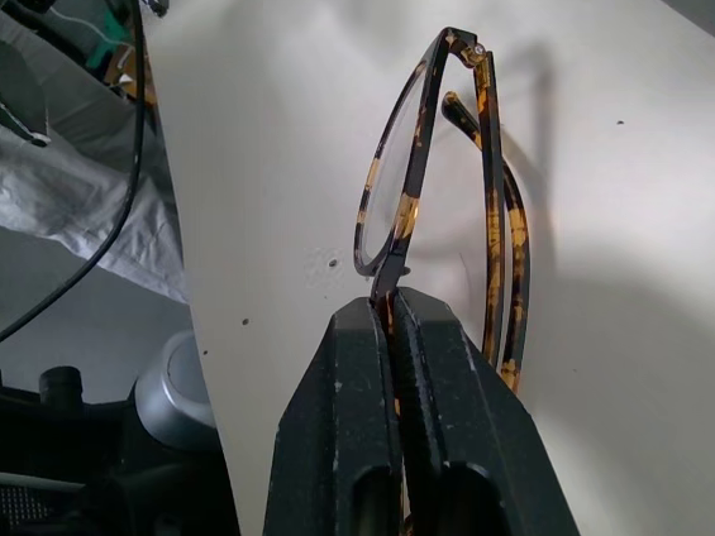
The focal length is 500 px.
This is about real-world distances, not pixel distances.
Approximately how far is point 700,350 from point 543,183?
0.169 ft

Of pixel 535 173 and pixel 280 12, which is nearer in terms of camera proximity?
pixel 535 173

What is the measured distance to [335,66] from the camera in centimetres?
18.9

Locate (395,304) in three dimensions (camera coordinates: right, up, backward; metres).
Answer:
(0.007, -0.007, -0.092)

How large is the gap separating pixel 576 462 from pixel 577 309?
3.3 centimetres

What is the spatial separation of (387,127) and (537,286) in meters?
0.074

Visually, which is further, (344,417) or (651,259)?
(651,259)

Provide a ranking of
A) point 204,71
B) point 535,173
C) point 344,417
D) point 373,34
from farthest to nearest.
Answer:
1. point 204,71
2. point 373,34
3. point 535,173
4. point 344,417

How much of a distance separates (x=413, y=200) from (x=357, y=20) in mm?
123

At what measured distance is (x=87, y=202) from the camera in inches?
32.36

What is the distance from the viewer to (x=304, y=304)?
0.160 meters

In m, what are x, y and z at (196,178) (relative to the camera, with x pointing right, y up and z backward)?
(-0.070, 0.039, -0.214)

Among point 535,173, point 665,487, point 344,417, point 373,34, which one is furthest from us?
point 373,34

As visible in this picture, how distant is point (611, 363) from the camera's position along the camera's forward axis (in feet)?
0.354

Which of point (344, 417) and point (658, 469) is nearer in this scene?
point (344, 417)

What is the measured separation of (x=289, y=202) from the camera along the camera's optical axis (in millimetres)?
179

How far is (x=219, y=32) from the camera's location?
242 mm

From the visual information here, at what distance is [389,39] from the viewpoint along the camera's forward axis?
0.178 meters

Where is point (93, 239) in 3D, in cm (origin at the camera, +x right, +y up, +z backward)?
(-45.9, 5.0, -84.5)

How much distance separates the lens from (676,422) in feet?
0.325

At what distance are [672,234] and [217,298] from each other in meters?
0.143

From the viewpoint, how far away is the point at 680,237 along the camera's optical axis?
0.109m

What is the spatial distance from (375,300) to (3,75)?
14.7cm
